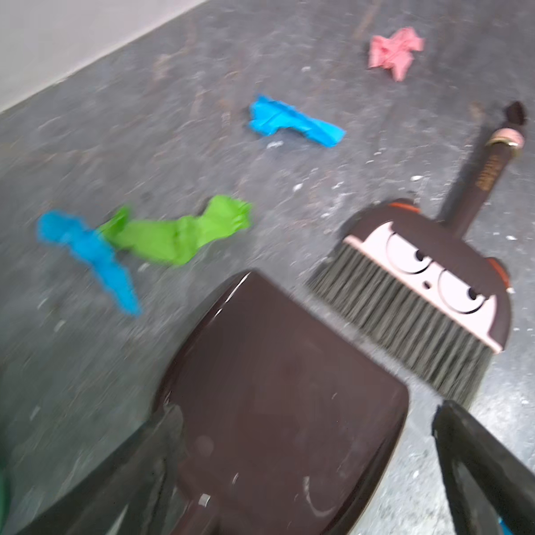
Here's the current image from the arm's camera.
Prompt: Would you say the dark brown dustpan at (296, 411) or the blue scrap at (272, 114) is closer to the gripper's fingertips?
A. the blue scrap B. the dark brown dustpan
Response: B

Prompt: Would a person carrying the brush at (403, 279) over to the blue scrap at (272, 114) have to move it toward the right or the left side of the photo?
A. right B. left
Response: B

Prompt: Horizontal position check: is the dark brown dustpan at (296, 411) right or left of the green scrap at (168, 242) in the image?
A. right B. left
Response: A

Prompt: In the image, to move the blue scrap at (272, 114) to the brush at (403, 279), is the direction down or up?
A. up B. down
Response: B

